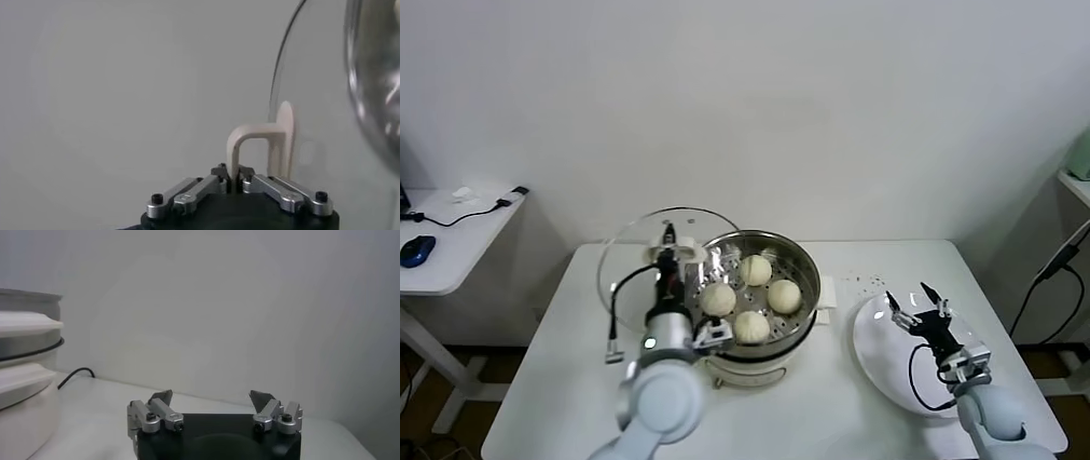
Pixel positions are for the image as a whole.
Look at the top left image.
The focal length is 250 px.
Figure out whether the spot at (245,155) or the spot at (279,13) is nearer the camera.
The spot at (279,13).
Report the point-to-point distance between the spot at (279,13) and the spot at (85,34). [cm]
40.8 cm.
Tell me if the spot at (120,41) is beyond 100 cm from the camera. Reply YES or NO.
NO.
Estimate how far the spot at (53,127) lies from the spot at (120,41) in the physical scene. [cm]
27.0 cm.
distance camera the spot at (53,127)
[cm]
61.4 cm.
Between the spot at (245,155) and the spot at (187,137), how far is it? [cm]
13.8 cm.
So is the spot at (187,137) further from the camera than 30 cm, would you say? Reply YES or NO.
YES.
